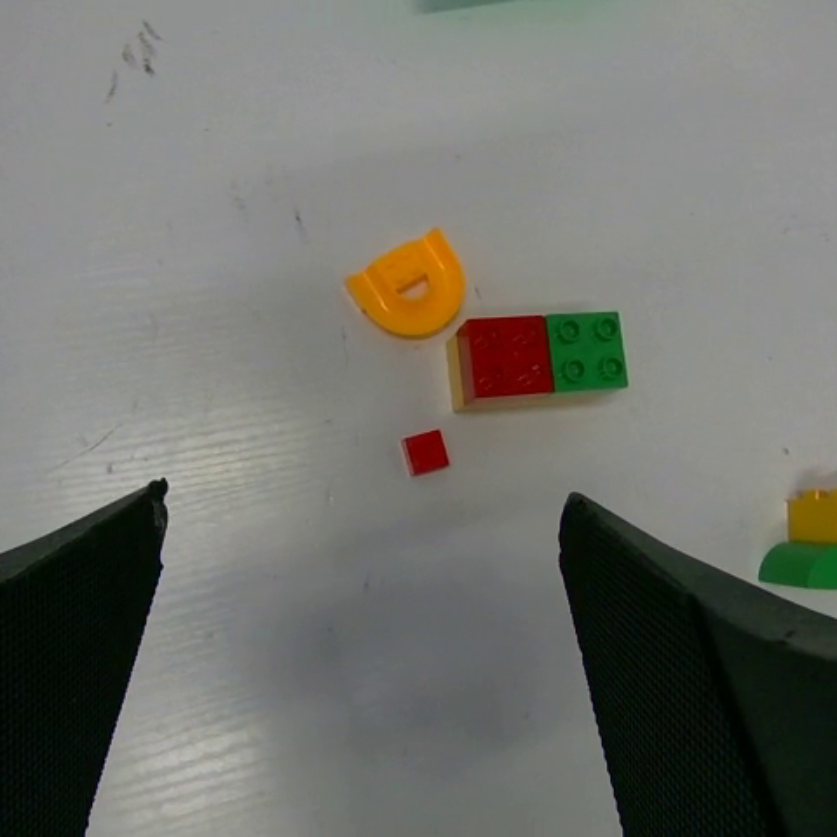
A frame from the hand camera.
<question>To get to the orange curved lego seen at (410,285) in this view, which way must the red-and-green lego seen at (537,356) slide, left or right?</question>
<answer>left</answer>
<question>Can you confirm whether the orange curved lego seen at (410,285) is narrower than 21 millimeters?</question>
<answer>No.</answer>
<question>Tell me if the orange curved lego seen at (410,285) is up or down from the small red lego seen at (426,454) in this photo.</question>
<answer>up</answer>
<question>The small red lego seen at (426,454) needs to end up where the red-and-green lego seen at (537,356) is; how far left/right, up/down and forward/back should it go by the camera's axes? Give it in mm. Roughly is fine. Count left and down and forward as positive.</question>
<answer>[-43, -39, -20]</answer>
